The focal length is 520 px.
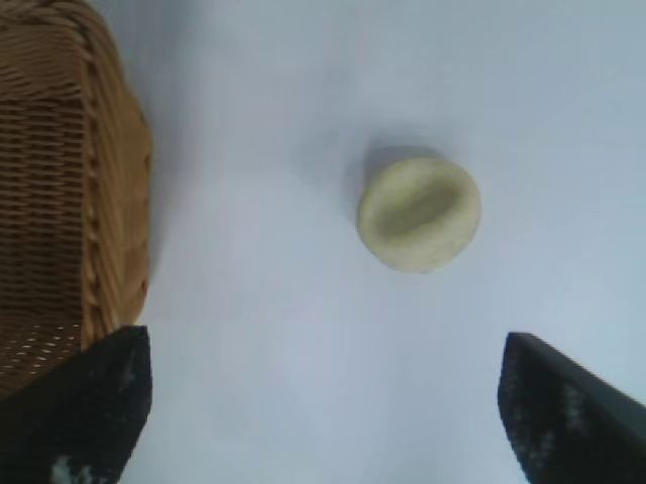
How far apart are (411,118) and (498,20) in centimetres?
6.2

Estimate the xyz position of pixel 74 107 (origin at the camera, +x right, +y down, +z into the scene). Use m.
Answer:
(-0.141, -0.069, 0.292)

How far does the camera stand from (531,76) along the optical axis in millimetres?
256

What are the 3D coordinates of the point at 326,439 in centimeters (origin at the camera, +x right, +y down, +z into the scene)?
(0.0, 11.3, 28.1)

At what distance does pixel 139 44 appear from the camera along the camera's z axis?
0.930 feet

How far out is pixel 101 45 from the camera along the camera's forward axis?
209mm

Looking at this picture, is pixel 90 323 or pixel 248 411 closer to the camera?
pixel 90 323

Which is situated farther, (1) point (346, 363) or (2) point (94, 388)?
(1) point (346, 363)

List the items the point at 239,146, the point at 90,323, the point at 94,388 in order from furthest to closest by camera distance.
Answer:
the point at 239,146
the point at 90,323
the point at 94,388

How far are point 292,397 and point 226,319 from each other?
2.20 inches

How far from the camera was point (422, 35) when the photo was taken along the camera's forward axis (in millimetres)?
262

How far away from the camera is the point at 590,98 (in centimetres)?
25.3

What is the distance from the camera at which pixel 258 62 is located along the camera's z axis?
0.903 ft

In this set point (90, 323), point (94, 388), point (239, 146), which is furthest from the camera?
point (239, 146)

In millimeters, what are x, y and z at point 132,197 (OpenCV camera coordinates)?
(-91, -16, 245)

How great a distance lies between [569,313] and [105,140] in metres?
0.229

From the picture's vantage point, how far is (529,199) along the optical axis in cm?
26.0

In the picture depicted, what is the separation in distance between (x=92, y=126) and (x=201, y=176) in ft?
0.261

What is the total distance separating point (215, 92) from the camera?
0.916 ft

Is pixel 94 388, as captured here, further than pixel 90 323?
No

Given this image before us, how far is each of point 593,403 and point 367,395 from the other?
7.86 inches

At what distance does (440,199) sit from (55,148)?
0.217m

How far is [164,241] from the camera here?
28.8 centimetres
